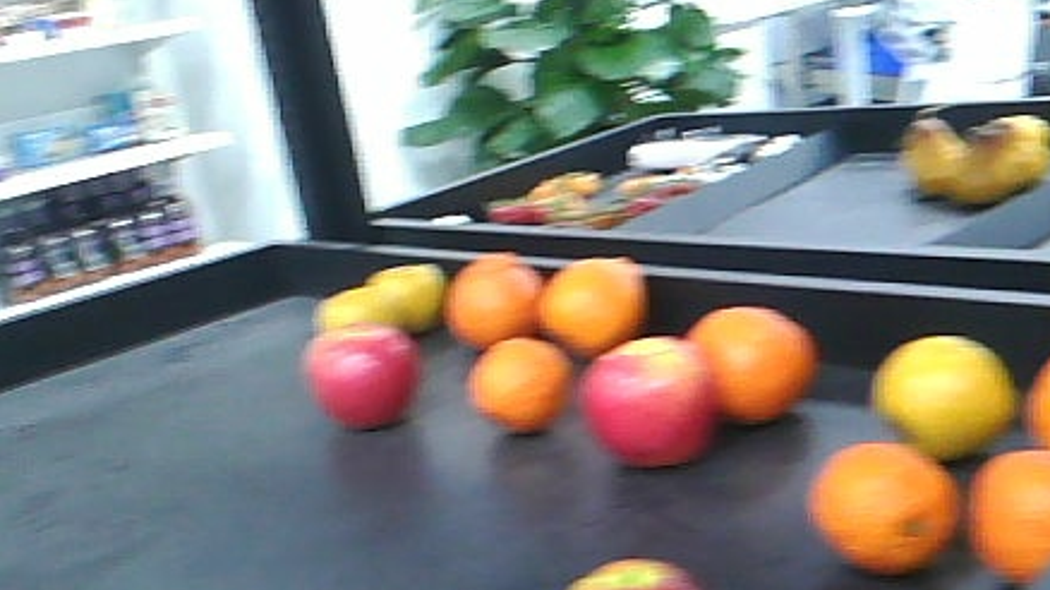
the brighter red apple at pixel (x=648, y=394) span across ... 9.3 cm.
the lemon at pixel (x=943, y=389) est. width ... 8.5 cm.
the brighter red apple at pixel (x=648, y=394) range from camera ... 83.3 cm.
